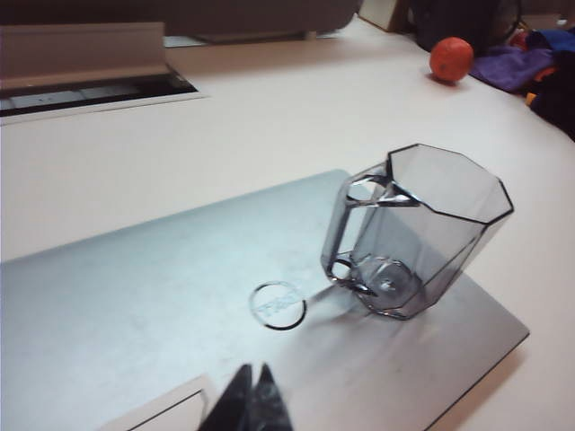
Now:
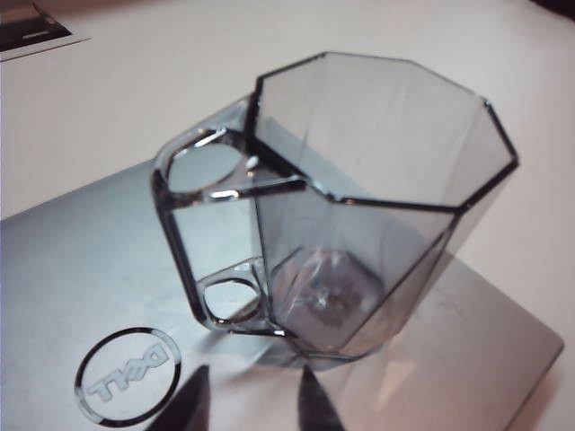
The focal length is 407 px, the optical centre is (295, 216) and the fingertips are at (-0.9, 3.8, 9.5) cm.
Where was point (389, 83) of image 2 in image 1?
[449, 163]
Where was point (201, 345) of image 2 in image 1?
[315, 297]
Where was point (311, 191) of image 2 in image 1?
[422, 206]
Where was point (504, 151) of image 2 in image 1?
[507, 203]
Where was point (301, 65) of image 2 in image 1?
[407, 149]
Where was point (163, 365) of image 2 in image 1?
[296, 303]
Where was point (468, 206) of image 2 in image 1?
[490, 224]
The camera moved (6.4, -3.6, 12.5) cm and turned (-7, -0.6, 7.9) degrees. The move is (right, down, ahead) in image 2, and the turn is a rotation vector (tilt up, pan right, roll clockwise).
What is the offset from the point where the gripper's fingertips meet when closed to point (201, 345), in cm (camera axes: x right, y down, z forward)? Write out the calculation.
Same point in image 1: (315, 297)
Lens distortion: small
With the camera's turn undone = (315, 297) rotated by (7, 0.6, -7.9) degrees = (326, 243)
Parallax in x = 326 - 201 = 125 px
Pixels from centre = 326 - 295 = 31 px
Depth = (focal length × move right - pixels from centre × move ahead) / parallax = (407 × 6.4 - 31 × 12.5) / 125 = (2604.8 - 387.5) / 125 = 2217.3 / 125 = 17.7 cm
Right of the camera = (x - centre x) × depth / focal length = (201 - 295) × 17.7 / 407 = -4.1 cm
Down from the camera = (y - centre y) × depth / focal length = (345 - 216) × 17.7 / 407 = 5.6 cm
Offset = (right, down, depth) - fingertips = (-4.1, 5.6, 17.7) - (-0.9, 3.8, 9.5) = (-3.2, 1.8, 8.2) cm
Between the fingers? no
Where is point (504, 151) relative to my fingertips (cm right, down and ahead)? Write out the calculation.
Same point in image 1: (507, 203)
Lens distortion: small
With the camera's turn undone = (507, 203) rotated by (7, 0.6, -7.9) degrees = (509, 123)
Parallax in y = 123 - 151 = -28 px
Pixels from centre = 123 - 216 = -93 px
Depth = (focal length × move down - pixels from centre × move ahead) / parallax = (407 × (-3.6) - (-93) × 12.5) / (-28) = (-1465.2 - (-1162.5)) / (-28) = -302.7 / (-28) = 10.8 cm
Right of the camera = (x - centre x) × depth / focal length = (504 - 295) × 10.8 / 407 = 5.5 cm
Down from the camera = (y - centre y) × depth / focal length = (151 - 216) × 10.8 / 407 = -1.7 cm
Offset = (right, down, depth) - fingertips = (5.5, -1.7, 10.8) - (-0.9, 3.8, 9.5) = (6.4, -5.5, 1.3) cm
Between the fingers? no
